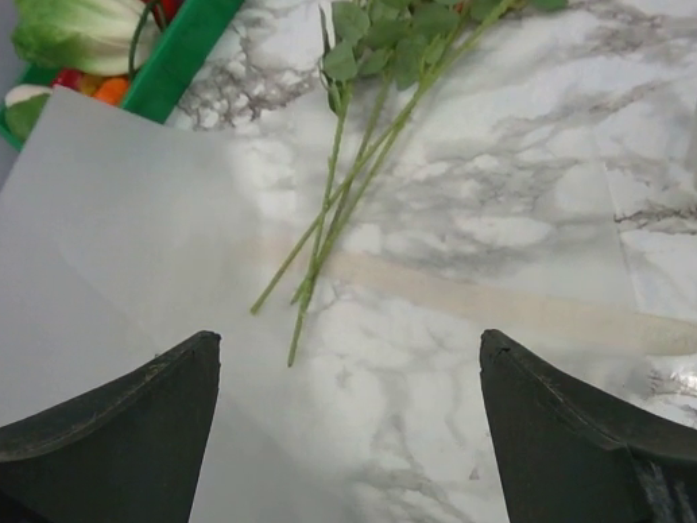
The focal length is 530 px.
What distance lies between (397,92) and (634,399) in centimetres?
33.0

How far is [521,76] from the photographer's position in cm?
44.2

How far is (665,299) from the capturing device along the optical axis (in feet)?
1.124

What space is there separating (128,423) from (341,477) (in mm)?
353

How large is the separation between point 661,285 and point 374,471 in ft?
0.811

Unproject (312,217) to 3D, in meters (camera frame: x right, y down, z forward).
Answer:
(-0.034, -0.041, 0.503)

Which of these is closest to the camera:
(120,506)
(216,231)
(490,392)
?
(120,506)

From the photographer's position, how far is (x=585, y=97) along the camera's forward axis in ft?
1.346

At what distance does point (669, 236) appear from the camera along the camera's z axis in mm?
353

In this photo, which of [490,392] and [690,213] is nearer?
[490,392]

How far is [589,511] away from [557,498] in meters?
0.014

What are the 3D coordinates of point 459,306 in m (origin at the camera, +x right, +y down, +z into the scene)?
(0.086, 0.035, 0.409)

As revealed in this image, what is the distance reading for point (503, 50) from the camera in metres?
0.457

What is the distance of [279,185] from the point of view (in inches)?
20.99

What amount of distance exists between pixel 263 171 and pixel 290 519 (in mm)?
329

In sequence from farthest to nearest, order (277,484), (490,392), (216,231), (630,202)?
(216,231)
(277,484)
(630,202)
(490,392)

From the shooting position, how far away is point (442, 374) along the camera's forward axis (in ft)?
1.314

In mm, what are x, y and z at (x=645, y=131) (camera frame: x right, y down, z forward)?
(219, -96, 381)

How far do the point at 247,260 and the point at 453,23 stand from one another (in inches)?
11.29

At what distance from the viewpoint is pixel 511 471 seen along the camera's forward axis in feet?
0.373

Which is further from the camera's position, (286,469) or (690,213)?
(286,469)

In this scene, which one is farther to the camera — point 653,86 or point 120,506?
point 653,86

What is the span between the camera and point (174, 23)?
0.591 m
